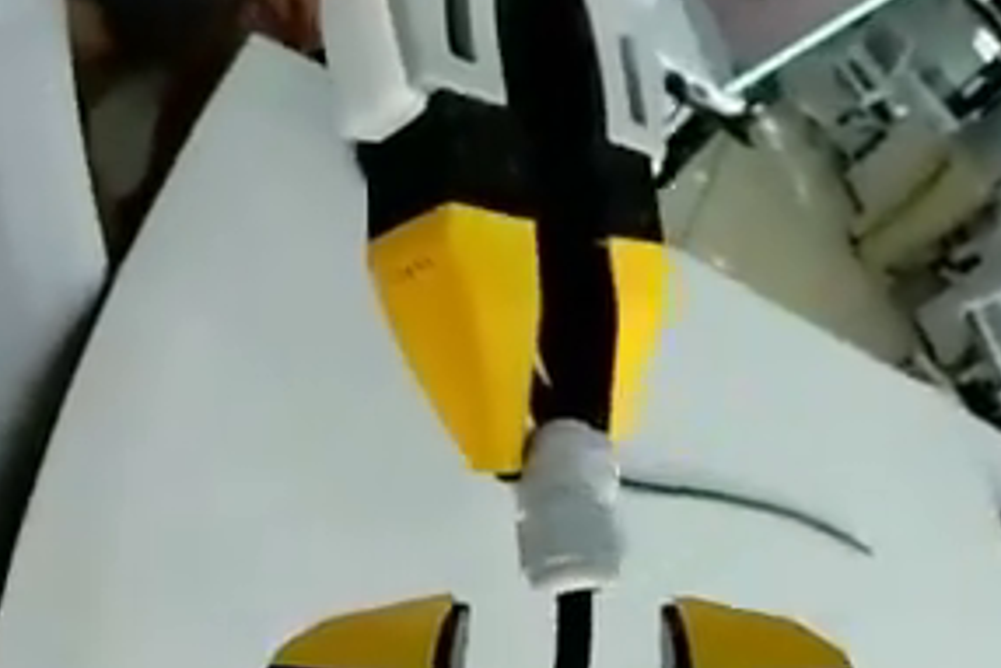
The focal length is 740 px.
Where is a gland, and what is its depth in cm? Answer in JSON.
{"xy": [568, 515], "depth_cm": 12.5}
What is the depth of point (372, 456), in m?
0.351
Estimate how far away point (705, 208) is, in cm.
264.5
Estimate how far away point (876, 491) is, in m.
0.622
